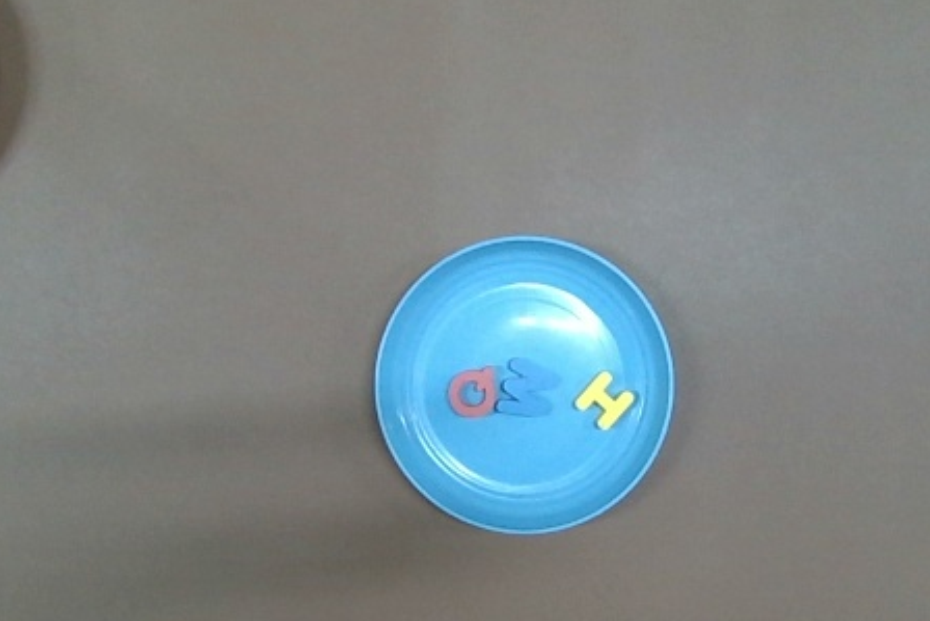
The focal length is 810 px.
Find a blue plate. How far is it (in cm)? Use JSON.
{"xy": [526, 381], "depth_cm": 54.7}
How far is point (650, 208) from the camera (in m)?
0.542
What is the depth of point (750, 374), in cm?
55.1
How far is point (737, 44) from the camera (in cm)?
53.0
